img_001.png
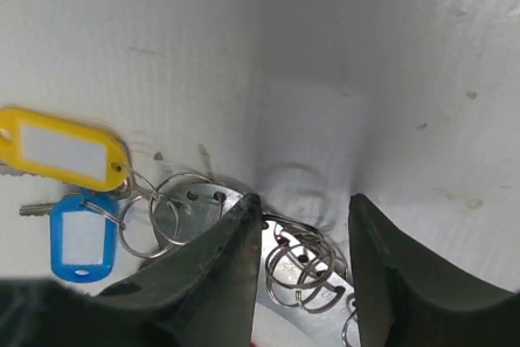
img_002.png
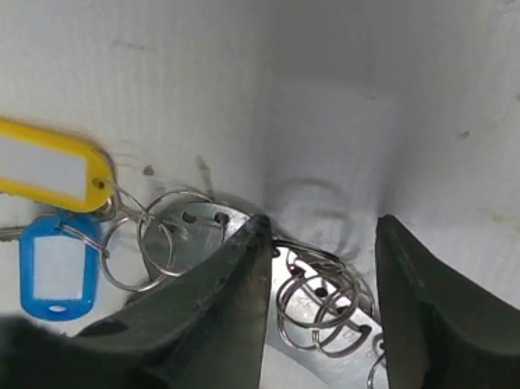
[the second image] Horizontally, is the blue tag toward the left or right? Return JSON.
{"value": "left"}

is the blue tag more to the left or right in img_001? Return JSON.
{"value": "left"}

